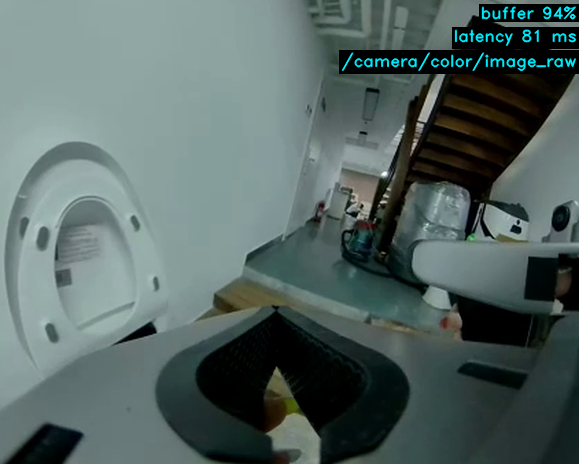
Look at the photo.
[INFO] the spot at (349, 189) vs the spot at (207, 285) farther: The spot at (349, 189).
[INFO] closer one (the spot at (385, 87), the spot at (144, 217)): The spot at (144, 217).
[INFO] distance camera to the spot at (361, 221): 2.75 metres.
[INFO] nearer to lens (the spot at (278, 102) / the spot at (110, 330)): The spot at (110, 330).
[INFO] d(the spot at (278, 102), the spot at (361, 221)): 1.95 metres.
